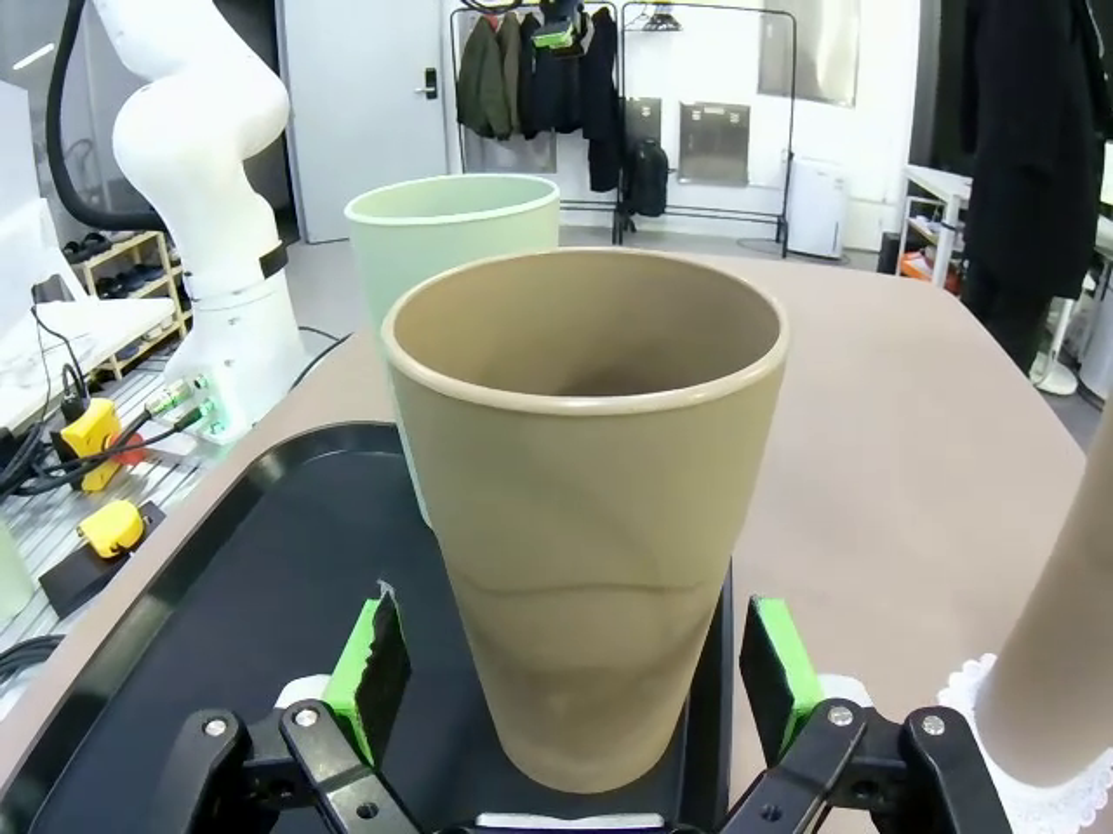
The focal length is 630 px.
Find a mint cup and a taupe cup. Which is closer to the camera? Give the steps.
Mint cup: pixel (454, 226), depth ≈ 20.1 cm
Taupe cup: pixel (583, 520), depth ≈ 10.8 cm
Comparison: 10.8 < 20.1
Closer to the camera: taupe cup
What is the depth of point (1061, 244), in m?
1.328
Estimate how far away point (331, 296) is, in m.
3.080
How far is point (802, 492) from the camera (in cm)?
32.6
